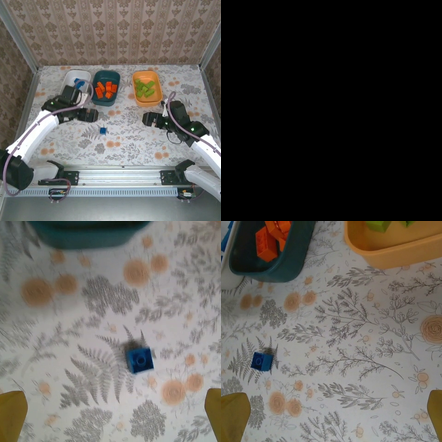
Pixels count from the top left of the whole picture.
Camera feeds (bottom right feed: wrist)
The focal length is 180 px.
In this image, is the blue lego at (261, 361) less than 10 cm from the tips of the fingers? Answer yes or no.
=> no
